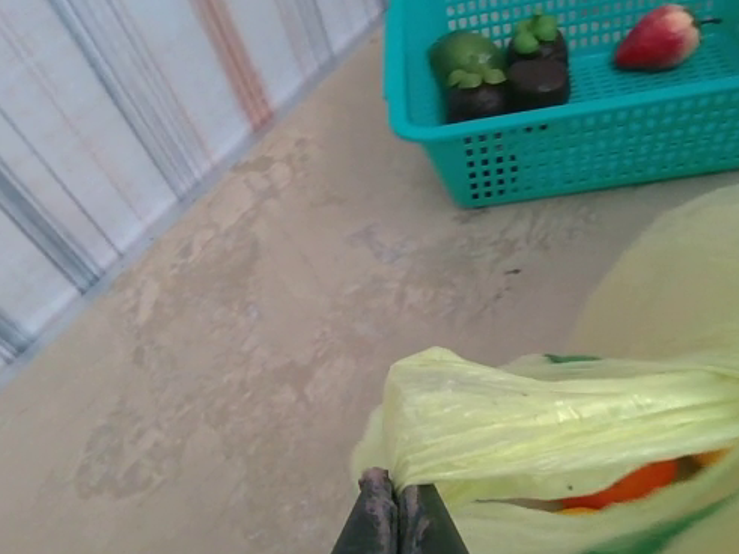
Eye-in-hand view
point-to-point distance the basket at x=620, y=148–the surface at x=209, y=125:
42.2 cm
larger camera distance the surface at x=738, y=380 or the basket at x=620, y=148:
the basket at x=620, y=148
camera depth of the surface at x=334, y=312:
45.7 cm
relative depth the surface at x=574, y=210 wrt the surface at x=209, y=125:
-17.3 cm
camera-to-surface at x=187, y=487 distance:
38.8 cm
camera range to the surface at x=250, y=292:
49.3 cm
